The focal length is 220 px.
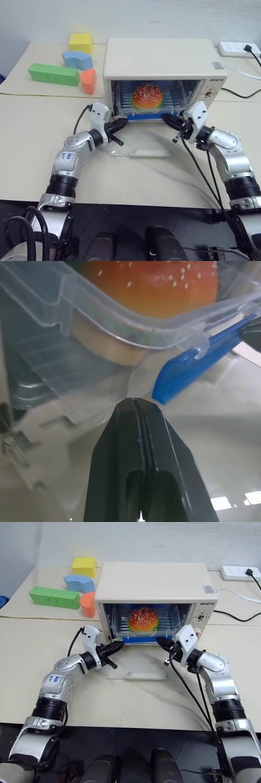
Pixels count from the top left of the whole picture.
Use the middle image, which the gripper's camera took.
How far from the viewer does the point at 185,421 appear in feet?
0.59

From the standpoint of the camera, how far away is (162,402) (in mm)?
112

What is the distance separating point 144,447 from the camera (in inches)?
2.49

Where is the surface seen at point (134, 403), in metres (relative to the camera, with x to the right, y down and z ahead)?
(0.001, 0.005, 0.082)

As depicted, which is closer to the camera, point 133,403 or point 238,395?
point 133,403

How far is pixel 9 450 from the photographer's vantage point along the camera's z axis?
110 millimetres

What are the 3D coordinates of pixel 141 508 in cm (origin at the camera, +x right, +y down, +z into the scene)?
(0.3, 3.4, 6.1)

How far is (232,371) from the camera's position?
26.2cm

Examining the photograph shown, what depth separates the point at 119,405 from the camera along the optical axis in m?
0.08

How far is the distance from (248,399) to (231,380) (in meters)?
0.03

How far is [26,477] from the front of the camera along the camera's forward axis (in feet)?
0.35

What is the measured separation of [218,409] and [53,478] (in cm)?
15.4

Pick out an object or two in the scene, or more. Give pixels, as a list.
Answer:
- blue clip (190, 367)

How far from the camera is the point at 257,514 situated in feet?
0.45

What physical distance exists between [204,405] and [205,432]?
33 mm

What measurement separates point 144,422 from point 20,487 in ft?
0.26

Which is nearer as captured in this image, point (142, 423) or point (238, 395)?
point (142, 423)

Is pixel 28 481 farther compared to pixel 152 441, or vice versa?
pixel 28 481
